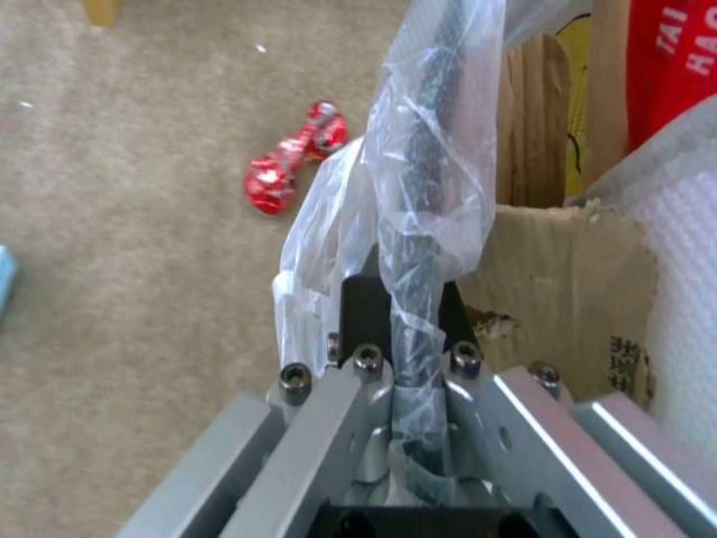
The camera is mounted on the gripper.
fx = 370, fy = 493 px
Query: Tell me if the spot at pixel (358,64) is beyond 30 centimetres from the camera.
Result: yes
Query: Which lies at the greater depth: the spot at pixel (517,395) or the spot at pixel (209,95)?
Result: spot at pixel (209,95)
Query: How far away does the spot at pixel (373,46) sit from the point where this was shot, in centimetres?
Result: 52.3
